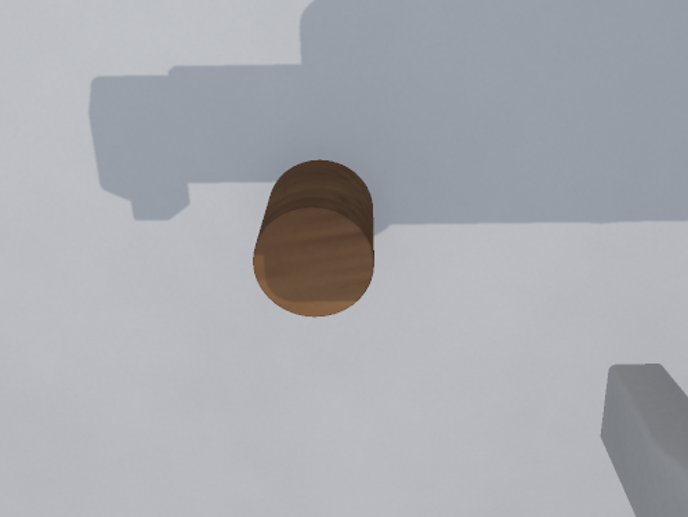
Q1. Now find how far the cylinder seen at x=317, y=239 is from the spot at pixel x=604, y=245.
A1. Approx. 0.066 meters.

Q2. Check which of the cylinder seen at x=317, y=239 and the spot at pixel x=234, y=494 is farther from the camera.
A2. The spot at pixel x=234, y=494.

Q3. What's the camera depth reading for the spot at pixel x=593, y=462?
A3. Approx. 0.198 meters.

Q4. Give me the depth of the spot at pixel x=666, y=79.
A4. Approx. 0.159 meters.

